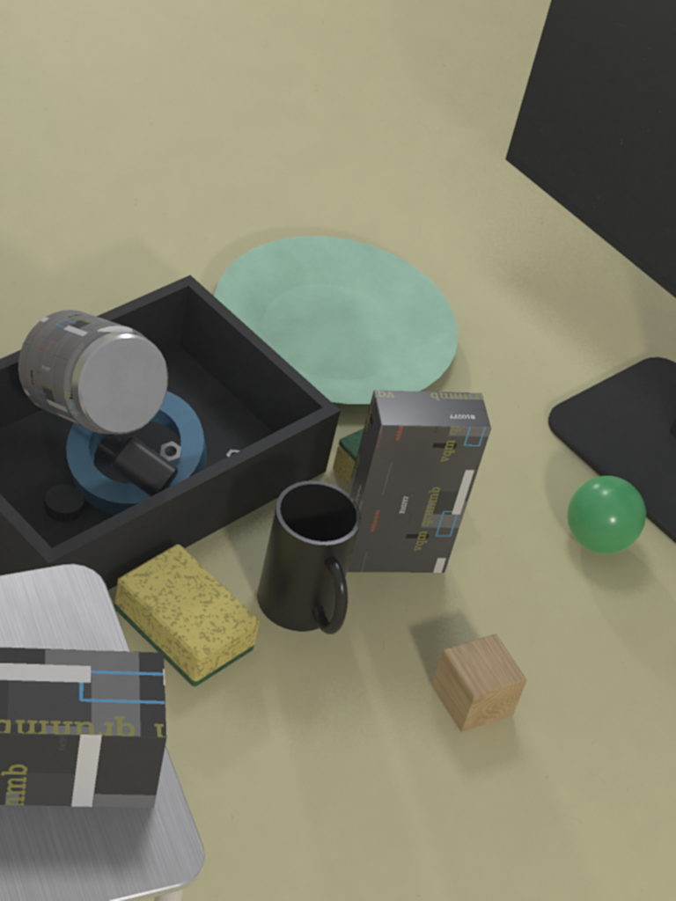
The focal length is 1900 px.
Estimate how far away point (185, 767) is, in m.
1.41
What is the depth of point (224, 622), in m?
1.46
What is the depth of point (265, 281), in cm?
178.9
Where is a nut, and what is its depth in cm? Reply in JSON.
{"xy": [173, 449], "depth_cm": 155.2}
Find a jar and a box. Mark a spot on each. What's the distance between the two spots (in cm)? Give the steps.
Jar: at (92, 372), depth ≈ 146.7 cm
Box: at (415, 478), depth ≈ 149.3 cm
Gap in the image plane ≈ 26.3 cm
Depth gap = 149.3 − 146.7 = 2.6 cm
Distance = √(gap in the image plane² + depth gap²) = √(26.3² + 2.6²) = 26.4 cm
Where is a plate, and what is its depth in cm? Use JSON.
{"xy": [343, 315], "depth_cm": 178.3}
